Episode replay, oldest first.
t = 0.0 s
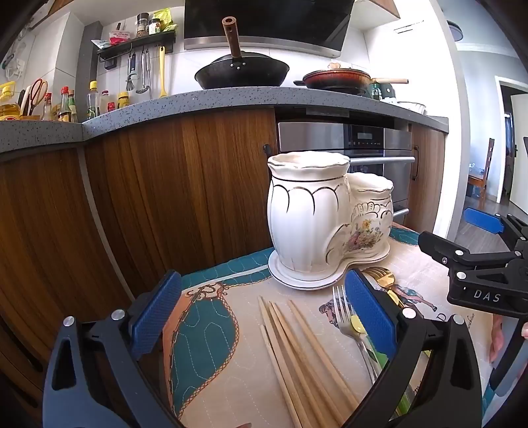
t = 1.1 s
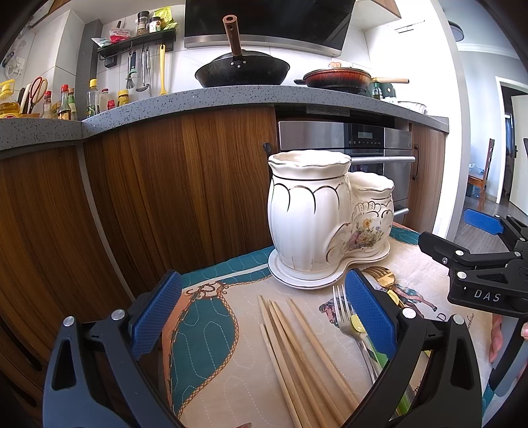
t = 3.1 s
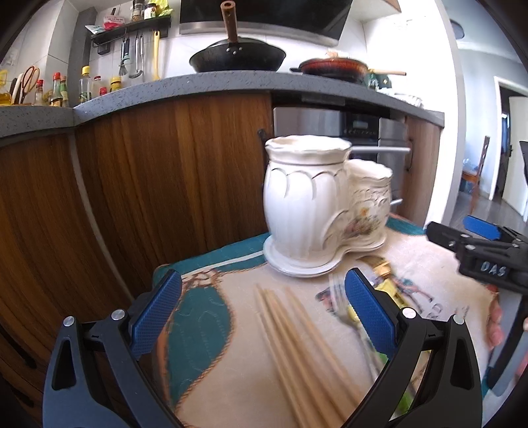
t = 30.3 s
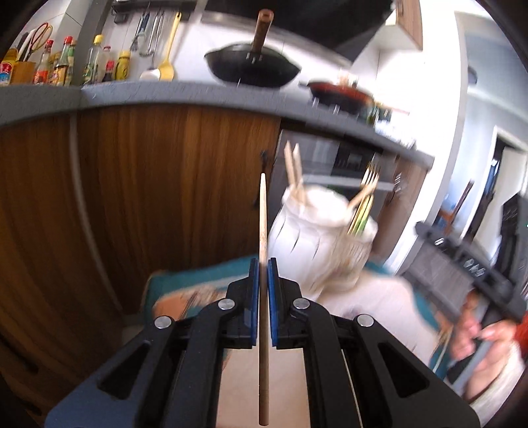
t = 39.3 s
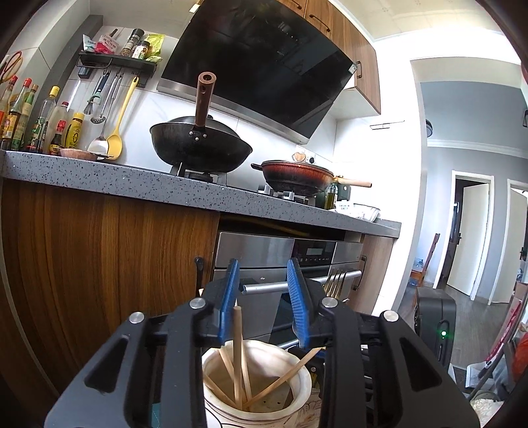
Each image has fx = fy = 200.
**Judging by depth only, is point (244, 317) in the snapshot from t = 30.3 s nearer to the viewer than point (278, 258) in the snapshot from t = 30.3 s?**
yes

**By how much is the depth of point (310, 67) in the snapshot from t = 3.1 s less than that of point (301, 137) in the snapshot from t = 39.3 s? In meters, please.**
0.452 m

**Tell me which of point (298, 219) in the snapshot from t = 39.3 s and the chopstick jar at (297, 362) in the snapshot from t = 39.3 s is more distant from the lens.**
point (298, 219) in the snapshot from t = 39.3 s

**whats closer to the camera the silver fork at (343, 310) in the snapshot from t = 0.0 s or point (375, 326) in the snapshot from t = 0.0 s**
point (375, 326) in the snapshot from t = 0.0 s

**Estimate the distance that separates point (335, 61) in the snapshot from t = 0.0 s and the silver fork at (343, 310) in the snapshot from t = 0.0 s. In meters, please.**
around 1.375 m

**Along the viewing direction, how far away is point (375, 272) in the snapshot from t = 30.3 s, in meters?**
around 0.364 m

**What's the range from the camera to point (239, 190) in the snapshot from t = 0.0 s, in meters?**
around 0.474 m

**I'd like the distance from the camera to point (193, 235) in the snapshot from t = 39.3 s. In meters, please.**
around 0.353 m

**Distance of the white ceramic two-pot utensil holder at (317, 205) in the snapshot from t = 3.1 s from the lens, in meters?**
around 0.174 m

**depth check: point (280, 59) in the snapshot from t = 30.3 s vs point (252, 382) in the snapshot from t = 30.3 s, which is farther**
point (280, 59) in the snapshot from t = 30.3 s

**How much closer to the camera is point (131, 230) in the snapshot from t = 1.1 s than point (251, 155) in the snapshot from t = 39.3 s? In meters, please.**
0.621 m

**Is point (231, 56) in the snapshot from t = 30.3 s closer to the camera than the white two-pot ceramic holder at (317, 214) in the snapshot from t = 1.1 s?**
no

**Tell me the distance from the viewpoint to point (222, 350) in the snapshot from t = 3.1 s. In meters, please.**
around 0.149 m

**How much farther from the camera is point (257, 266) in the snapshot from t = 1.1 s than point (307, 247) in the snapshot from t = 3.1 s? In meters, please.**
0.077 m

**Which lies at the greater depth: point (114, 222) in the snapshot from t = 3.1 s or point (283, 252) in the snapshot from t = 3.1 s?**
point (114, 222) in the snapshot from t = 3.1 s

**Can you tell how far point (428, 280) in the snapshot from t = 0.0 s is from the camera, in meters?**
around 0.197 m

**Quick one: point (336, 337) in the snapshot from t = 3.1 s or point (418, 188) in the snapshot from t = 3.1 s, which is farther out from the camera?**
point (418, 188) in the snapshot from t = 3.1 s

